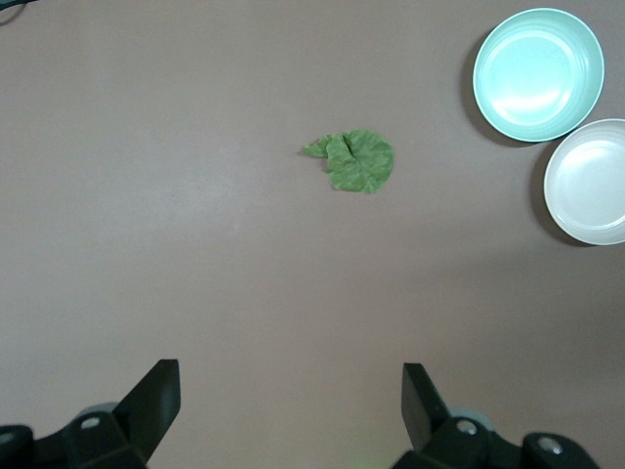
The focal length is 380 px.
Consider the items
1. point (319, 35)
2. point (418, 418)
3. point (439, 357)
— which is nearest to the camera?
point (418, 418)

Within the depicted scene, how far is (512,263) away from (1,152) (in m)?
0.895

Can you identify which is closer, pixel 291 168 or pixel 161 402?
pixel 161 402

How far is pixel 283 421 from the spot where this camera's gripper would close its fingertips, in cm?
58.5

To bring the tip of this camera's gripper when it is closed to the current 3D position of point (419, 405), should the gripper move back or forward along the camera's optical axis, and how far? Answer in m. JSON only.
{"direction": "back", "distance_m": 0.040}

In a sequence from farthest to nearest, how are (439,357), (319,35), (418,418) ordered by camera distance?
(439,357)
(319,35)
(418,418)

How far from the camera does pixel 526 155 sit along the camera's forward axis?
61.7cm

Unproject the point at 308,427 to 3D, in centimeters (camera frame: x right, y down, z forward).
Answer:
(-1.4, 34.1, 68.1)

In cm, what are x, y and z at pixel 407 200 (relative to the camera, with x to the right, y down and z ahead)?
(15.4, -6.4, 63.3)

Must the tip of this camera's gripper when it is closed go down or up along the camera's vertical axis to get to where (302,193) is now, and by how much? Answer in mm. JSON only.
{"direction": "up", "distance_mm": 138}

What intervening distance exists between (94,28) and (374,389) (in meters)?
0.776

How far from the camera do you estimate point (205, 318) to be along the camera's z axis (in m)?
0.668

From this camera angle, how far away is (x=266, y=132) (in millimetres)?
630

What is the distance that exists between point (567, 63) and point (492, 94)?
12.5cm

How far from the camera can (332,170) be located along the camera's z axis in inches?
24.71

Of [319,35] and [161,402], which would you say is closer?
[161,402]

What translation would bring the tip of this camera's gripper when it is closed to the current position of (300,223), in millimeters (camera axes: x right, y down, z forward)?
(-16, -89, 480)

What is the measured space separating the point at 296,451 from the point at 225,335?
0.251m

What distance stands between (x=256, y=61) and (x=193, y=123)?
0.146 m

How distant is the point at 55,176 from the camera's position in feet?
2.131

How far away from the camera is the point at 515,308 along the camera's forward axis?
645 millimetres

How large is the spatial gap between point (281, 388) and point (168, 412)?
572mm

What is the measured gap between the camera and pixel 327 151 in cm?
61.6

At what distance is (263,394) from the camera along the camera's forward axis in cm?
67.8

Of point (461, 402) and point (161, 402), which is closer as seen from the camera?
point (161, 402)

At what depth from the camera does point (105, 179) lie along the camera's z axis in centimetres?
64.7

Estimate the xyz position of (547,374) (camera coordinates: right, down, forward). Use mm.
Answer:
(405, 237, 655)
